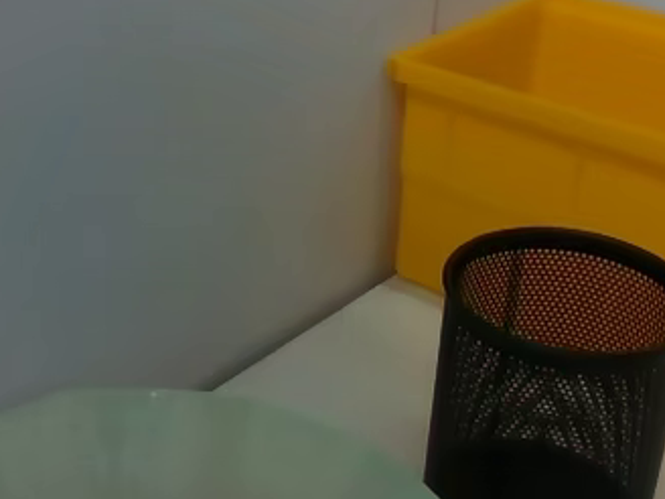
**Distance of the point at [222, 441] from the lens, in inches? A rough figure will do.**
About 17 in.

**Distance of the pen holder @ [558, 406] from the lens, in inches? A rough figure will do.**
About 16 in.

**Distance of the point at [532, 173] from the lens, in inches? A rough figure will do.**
About 21 in.

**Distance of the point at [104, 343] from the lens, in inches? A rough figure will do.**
About 19 in.

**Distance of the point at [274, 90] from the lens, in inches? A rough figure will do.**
About 20 in.

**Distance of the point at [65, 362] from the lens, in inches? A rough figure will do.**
About 18 in.

